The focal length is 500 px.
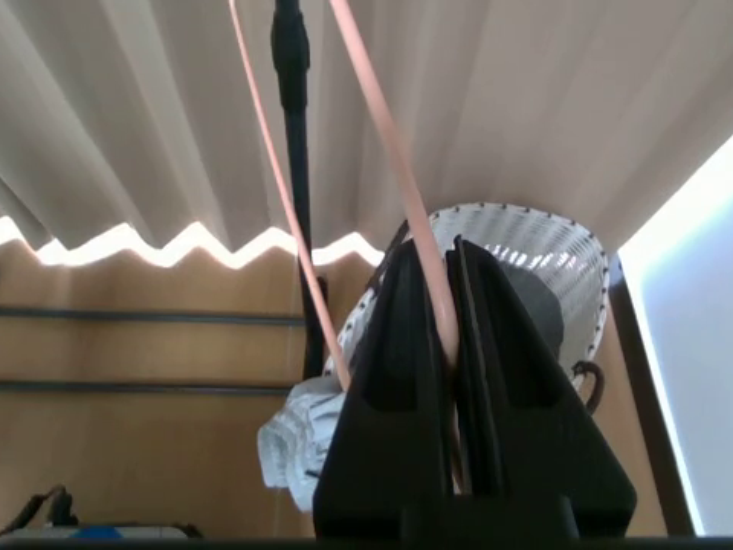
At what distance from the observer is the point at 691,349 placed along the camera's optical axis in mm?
930

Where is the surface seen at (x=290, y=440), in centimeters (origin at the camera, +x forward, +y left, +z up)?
(55.6, 8.2, -18.4)

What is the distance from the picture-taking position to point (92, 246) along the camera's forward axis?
44.23 inches

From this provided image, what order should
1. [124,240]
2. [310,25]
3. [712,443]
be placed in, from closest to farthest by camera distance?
1. [310,25]
2. [712,443]
3. [124,240]

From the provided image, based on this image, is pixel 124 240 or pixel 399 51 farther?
pixel 124 240

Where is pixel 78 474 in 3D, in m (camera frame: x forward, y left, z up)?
(0.943, 0.525, -0.366)

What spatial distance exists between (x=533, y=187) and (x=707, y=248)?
0.38 metres

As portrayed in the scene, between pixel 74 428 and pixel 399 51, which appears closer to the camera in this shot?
pixel 399 51

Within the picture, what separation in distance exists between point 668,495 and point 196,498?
94.9cm

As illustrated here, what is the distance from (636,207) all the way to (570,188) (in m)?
0.15

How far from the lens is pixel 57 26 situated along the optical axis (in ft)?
2.19

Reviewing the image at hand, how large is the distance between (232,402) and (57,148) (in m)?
0.55

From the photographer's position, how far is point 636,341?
1082 millimetres

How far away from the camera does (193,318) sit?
107.4cm

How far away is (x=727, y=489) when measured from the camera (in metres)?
0.87

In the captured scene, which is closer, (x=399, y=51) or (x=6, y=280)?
(x=399, y=51)

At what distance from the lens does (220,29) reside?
27.54 inches

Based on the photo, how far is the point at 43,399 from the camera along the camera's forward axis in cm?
99.5

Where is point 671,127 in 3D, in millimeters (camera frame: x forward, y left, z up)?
(888, -578, 280)

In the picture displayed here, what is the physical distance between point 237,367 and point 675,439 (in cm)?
93.4

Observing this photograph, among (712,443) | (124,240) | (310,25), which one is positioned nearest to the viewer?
(310,25)

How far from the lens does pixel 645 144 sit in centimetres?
94.2

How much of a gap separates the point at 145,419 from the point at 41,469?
18.9 cm
